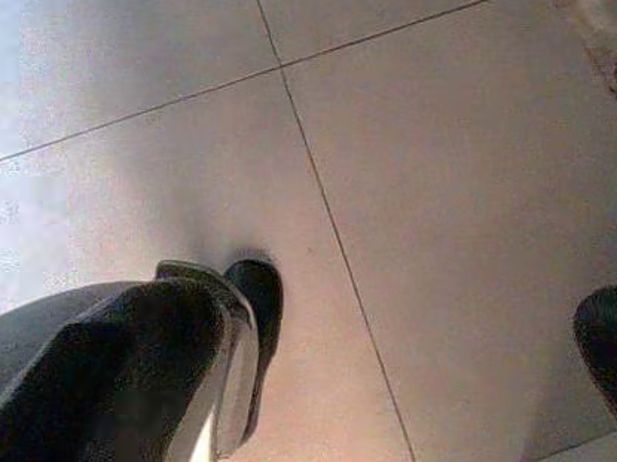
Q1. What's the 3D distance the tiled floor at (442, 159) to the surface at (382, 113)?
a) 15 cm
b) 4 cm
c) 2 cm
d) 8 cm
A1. d

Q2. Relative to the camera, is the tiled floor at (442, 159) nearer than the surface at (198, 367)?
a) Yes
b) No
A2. b

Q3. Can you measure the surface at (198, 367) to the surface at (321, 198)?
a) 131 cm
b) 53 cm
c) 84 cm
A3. b

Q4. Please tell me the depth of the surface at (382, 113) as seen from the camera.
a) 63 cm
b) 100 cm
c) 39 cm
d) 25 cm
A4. a

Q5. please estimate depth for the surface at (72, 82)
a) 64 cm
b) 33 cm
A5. a

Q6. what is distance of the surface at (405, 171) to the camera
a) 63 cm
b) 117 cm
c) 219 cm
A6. a

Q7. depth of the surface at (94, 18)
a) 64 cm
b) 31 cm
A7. a

